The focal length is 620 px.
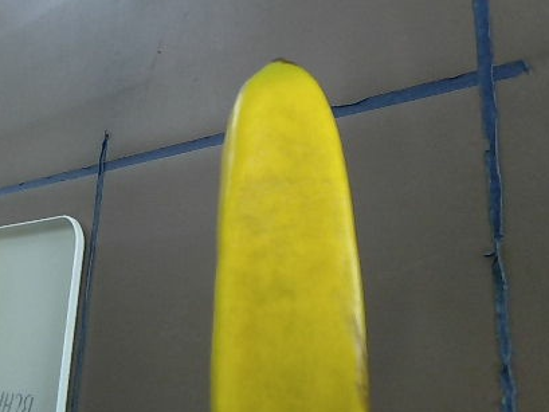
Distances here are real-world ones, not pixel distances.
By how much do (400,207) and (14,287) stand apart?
48.7cm

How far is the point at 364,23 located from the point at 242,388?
38.4 cm

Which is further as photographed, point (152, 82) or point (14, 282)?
point (14, 282)

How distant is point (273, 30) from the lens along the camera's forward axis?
52.0 cm

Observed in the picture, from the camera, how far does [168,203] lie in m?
0.562

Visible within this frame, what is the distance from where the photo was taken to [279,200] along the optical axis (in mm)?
136

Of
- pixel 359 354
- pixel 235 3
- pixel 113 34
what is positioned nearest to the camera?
pixel 359 354

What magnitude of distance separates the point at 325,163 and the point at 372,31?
1.122 ft

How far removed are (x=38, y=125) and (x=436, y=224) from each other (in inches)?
21.08

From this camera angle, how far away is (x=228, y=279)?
13.4cm

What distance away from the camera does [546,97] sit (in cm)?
36.9

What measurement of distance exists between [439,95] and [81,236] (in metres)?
0.390

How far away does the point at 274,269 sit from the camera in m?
0.131

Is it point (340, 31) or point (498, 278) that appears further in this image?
point (340, 31)

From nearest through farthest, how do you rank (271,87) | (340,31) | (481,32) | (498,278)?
(271,87)
(498,278)
(481,32)
(340,31)

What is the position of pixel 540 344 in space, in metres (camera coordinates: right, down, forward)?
(0.142, 0.073, 0.348)

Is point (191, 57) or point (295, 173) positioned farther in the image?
point (191, 57)

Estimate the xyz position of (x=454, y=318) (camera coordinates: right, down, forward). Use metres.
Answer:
(0.105, 0.066, 0.380)

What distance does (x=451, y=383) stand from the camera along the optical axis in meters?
0.374

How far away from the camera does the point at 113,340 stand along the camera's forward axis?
1.885ft

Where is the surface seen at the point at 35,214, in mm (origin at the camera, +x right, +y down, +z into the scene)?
(-277, 10, 708)

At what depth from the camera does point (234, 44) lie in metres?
0.547

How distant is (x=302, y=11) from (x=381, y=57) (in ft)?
0.309
